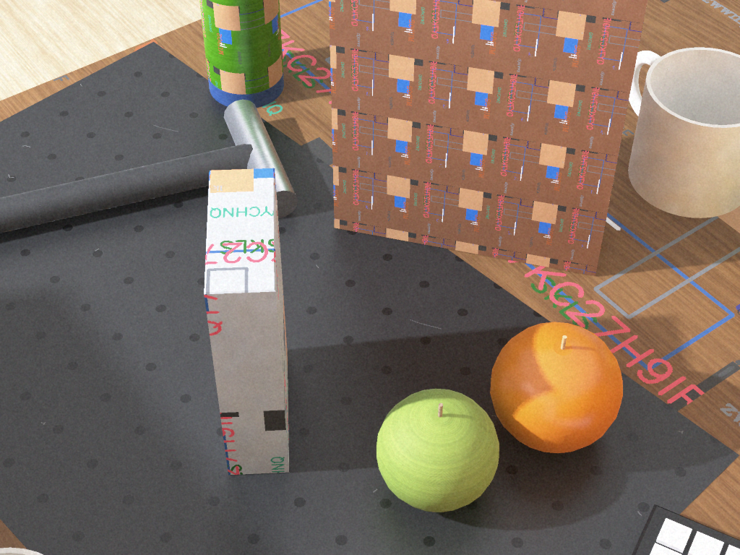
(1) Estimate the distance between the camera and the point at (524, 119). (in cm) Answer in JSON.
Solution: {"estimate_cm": 82.5}
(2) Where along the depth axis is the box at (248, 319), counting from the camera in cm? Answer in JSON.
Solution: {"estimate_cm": 68.8}
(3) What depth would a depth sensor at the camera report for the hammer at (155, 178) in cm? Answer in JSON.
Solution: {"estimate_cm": 94.4}
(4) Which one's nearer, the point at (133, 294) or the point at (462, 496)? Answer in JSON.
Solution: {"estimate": "point at (462, 496)"}
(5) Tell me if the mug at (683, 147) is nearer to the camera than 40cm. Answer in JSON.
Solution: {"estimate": false}
